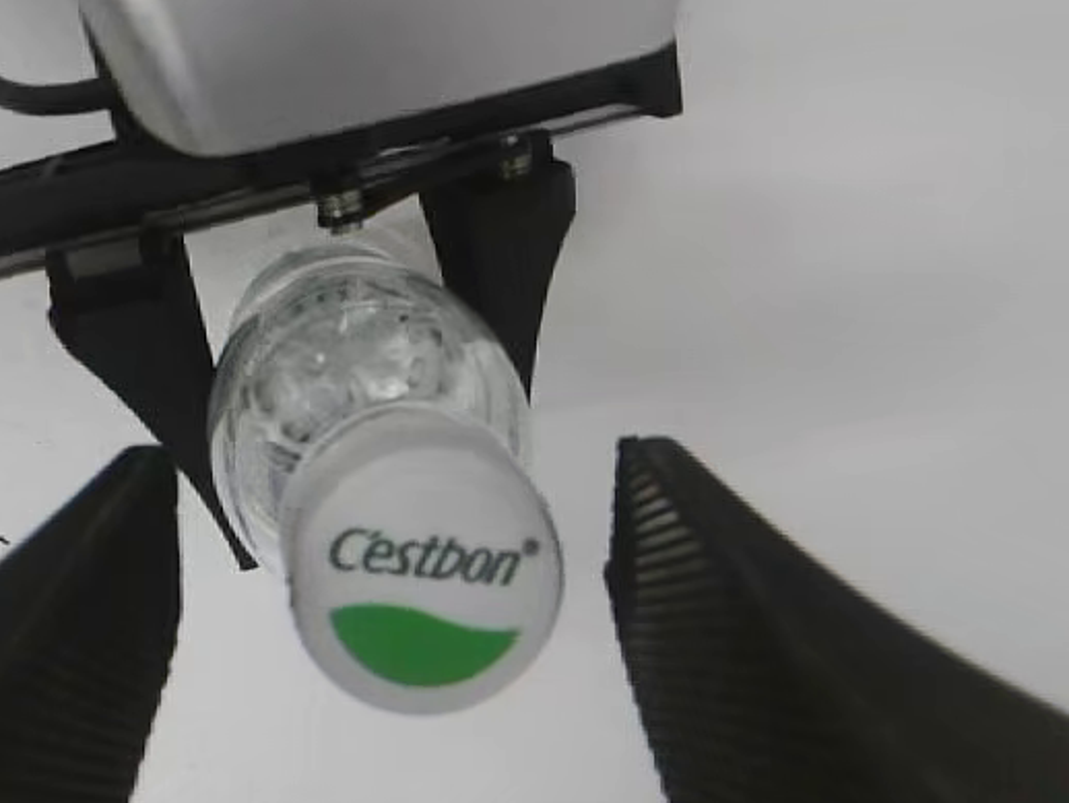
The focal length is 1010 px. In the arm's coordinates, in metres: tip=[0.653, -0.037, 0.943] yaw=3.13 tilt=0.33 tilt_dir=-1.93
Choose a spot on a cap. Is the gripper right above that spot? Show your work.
Cap: pixel (424, 570)
Where the gripper would land: (404, 517)
Error right in the image ≈ 0.000 m
Error up in the image ≈ 0.001 m
Image right, in the arm's axes = (cos(yaw), sin(yaw)) = (cos(3.13), sin(3.13)) = (-1.000, 0.012)
Image up, in the arm's axes = (-sin(yaw), cos(yaw)) = (-0.012, -1.000)
Move = error right * image right + error up * image up = 0.000 * (-1.000, 0.012) + 0.001 * (-0.012, -1.000) = (0.000, -0.001) m
Target = tip + move = (0.653, -0.037) + (0.000, -0.001) = (0.653, -0.038) m
Length of the move = sqrt(0.000^2 + (-0.001)^2) = 0.001 m
Lined up (within 0.02 m)? 0.001 < 0.02, so yes
